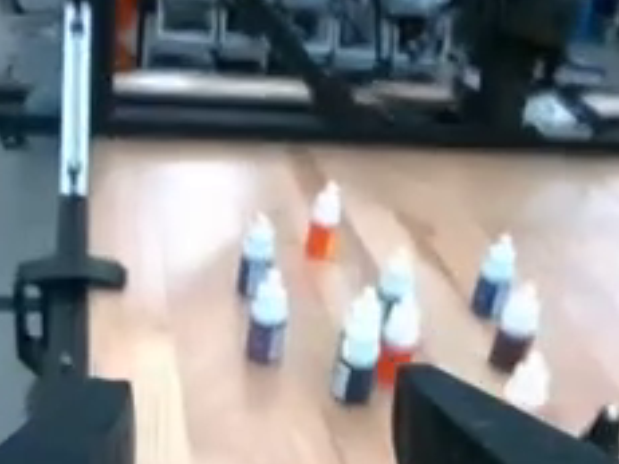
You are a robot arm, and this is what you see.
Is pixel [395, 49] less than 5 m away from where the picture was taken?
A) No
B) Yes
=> B) Yes
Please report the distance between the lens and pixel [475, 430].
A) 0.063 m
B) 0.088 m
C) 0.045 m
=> B) 0.088 m
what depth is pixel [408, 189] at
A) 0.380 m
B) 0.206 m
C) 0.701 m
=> C) 0.701 m
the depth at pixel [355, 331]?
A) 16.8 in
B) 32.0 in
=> A) 16.8 in
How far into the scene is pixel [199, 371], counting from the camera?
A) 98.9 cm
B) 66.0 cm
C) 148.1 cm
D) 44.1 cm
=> D) 44.1 cm
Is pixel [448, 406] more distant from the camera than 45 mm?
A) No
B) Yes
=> B) Yes
